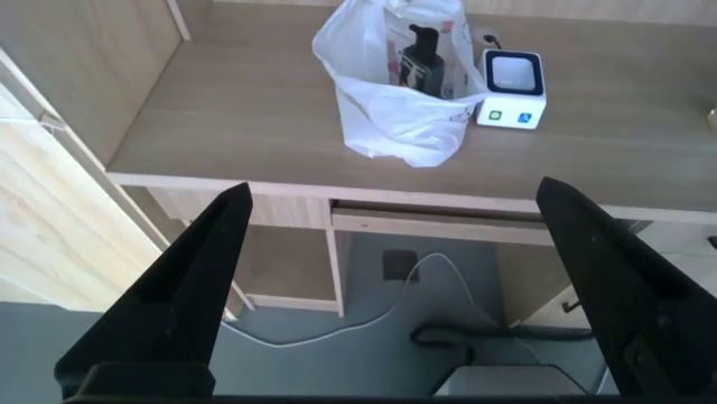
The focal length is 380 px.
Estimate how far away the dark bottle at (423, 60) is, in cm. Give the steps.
Real size: about 5.8 cm
Opposite edges: (402, 56), (443, 64)
Apparent size = sqrt((443 - 402)^2 + (64 - 56)^2) = 42 px
Distance from the camera = focal length * real size / apparent size = 380 * 5.8 / 42 = 52.5 cm
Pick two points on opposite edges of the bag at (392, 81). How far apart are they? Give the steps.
Real size: about 20.9 cm
Opposite edges: (337, 98), (473, 59)
Apparent size = sqrt((473 - 337)^2 + (98 - 59)^2) = 141 px
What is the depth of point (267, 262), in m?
1.080
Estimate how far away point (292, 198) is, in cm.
55.9
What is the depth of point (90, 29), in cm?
48.2
